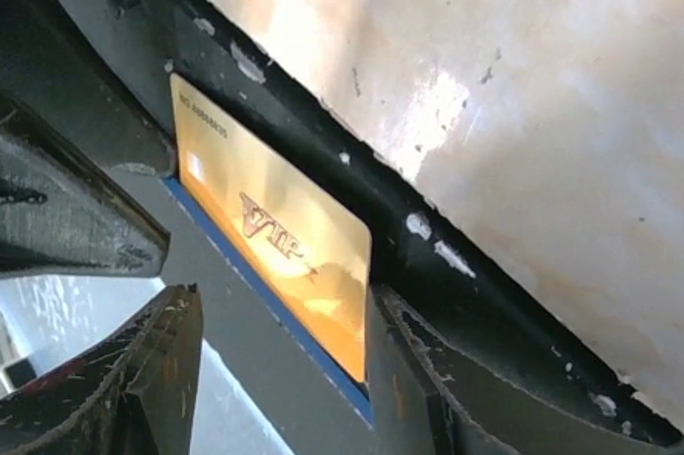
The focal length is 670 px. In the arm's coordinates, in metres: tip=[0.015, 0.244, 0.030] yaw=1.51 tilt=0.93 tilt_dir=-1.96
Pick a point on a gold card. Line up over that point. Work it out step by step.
Gold card: at (301, 239)
Going straight down, the gripper lands at: (337, 262)
Error right in the image: about -0.013 m
Error up in the image: about -0.002 m
Image right, in the arm's axes = (cos(yaw), sin(yaw)) = (cos(1.51), sin(1.51)) = (0.061, 0.998)
Image up, in the arm's axes = (-sin(yaw), cos(yaw)) = (-0.998, 0.061)
Move = error right * image right + error up * image up = -0.013 * (0.061, 0.998) + (-0.002) * (-0.998, 0.061) = (0.001, -0.013) m
Target = tip + move = (0.015, 0.244) + (0.001, -0.013) = (0.016, 0.231) m
Distance to move = sqrt(0.001^2 + (-0.013)^2) = 0.013 m
Lined up before moving (within 0.02 m)? 0.013 < 0.02, so yes
